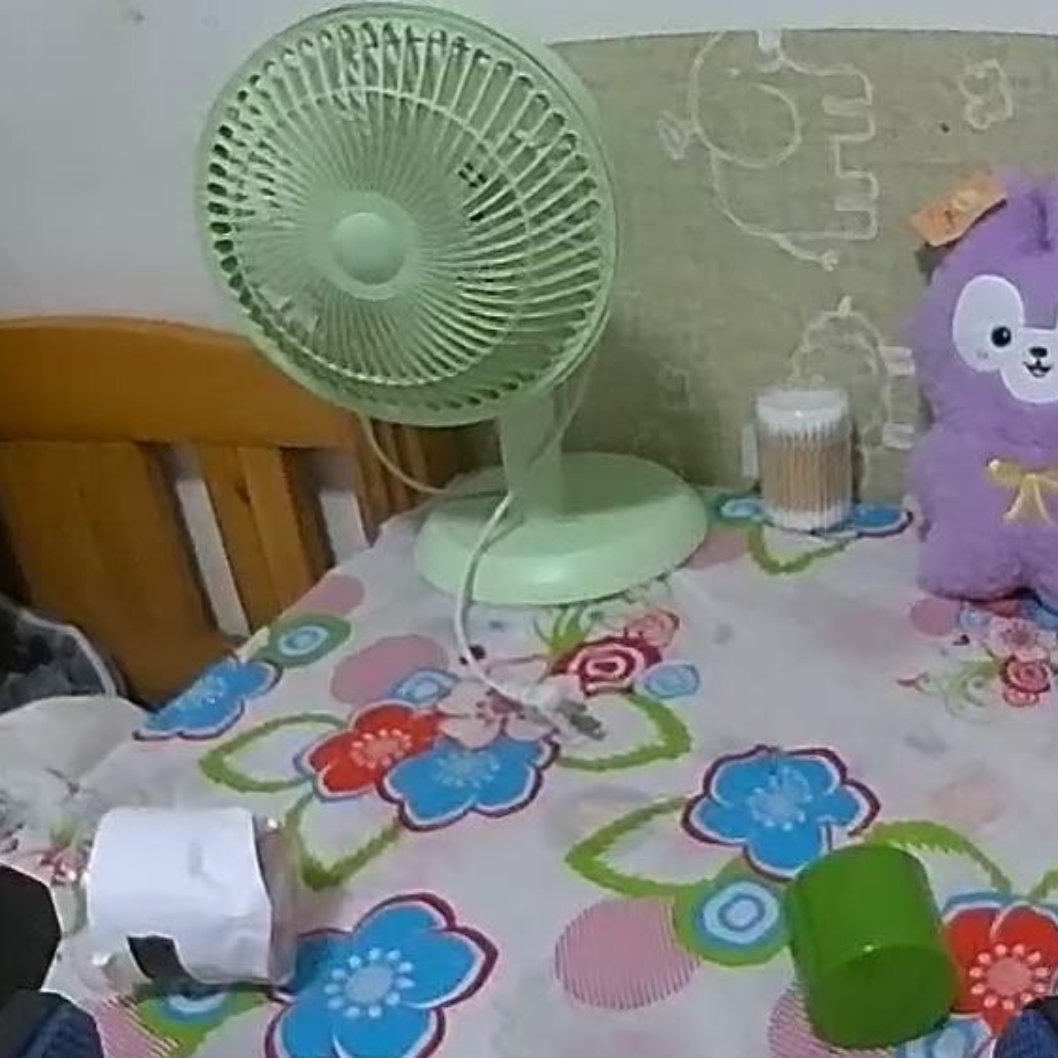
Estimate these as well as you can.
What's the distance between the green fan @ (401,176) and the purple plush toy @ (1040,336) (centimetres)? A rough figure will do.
31

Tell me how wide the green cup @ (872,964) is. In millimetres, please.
45

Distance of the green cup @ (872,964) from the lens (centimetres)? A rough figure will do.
33

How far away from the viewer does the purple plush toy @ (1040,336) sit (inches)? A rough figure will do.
20

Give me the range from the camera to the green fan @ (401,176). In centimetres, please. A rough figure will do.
48

